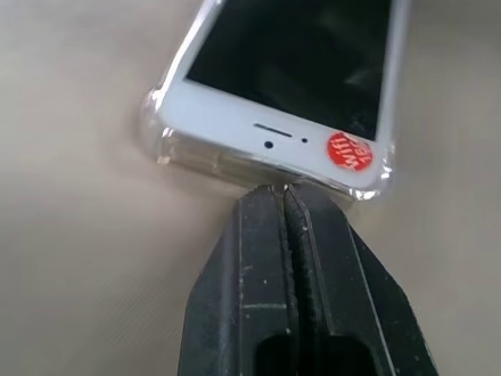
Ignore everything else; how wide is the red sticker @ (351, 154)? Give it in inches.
0.4 in

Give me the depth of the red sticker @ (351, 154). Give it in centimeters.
10.7 cm

